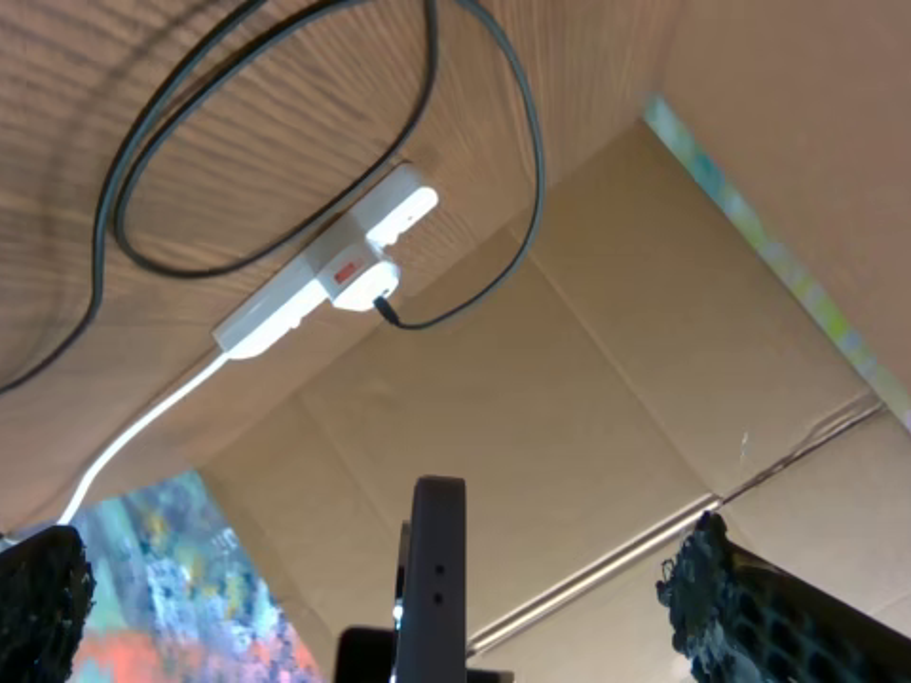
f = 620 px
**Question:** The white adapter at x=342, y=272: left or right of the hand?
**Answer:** From what I can see, left.

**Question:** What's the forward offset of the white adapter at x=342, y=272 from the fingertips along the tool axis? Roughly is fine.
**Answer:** Roughly 347 millimetres.

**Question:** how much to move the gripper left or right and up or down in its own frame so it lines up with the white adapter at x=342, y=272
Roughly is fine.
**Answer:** It's 36 millimetres to the left and 77 millimetres down.

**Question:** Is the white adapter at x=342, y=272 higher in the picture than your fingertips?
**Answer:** Yes.

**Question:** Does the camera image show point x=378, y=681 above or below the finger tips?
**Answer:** Point x=378, y=681 appears below the finger tips in the camera image.

